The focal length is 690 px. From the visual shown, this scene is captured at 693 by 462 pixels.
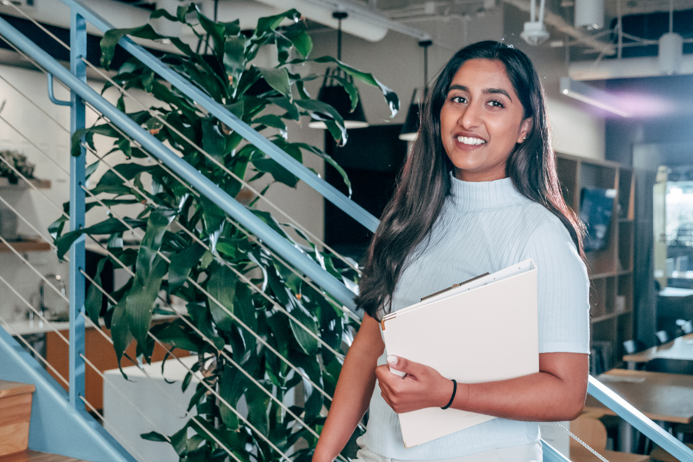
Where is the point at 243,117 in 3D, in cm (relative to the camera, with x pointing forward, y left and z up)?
(183, 27, 30)

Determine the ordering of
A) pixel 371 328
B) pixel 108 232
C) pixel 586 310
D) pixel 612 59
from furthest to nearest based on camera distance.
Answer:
pixel 612 59
pixel 108 232
pixel 371 328
pixel 586 310

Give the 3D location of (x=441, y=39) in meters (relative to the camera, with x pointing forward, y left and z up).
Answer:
(5.43, -0.75, 1.51)

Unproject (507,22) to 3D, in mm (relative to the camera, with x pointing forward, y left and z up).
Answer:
(5242, -1221, 1584)

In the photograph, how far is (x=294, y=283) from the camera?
65.9 inches

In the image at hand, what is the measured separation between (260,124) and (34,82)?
377 centimetres

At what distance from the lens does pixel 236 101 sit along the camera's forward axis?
71.0 inches

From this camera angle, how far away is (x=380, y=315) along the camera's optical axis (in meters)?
1.17

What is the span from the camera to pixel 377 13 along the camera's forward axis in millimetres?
4715

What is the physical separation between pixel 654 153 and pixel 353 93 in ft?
17.6

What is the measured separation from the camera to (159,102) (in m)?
5.58

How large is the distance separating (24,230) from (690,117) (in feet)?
18.5

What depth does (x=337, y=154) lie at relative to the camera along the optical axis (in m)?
5.97

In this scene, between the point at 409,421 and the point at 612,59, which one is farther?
the point at 612,59

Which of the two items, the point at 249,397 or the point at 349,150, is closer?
the point at 249,397

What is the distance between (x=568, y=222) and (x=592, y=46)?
230 inches

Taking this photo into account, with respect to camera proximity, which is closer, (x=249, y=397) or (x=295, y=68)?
(x=249, y=397)

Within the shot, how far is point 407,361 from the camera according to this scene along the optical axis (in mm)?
910

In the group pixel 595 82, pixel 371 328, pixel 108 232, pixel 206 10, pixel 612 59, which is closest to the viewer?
pixel 371 328

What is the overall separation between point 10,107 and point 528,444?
4.78 metres

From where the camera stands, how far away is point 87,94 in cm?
157

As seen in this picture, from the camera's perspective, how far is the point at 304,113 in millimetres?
1862

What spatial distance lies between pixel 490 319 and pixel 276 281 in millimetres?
935
